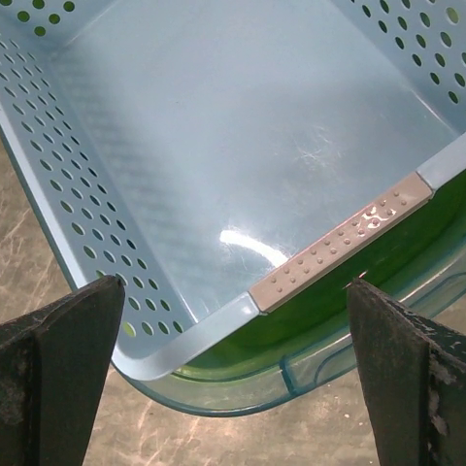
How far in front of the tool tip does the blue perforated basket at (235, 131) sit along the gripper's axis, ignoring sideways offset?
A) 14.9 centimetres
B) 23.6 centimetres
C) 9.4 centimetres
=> A)
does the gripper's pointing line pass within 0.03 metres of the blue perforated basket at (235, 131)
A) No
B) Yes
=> A)
